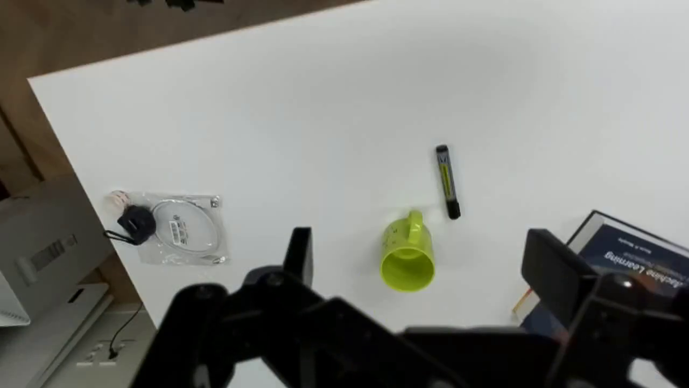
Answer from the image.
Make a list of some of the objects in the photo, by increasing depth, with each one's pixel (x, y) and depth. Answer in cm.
- dark blue book: [606, 243], 60.0 cm
- black marker pen: [454, 211], 64.3 cm
- green mug: [407, 264], 68.9 cm
- clear plastic bag: [190, 230], 75.1 cm

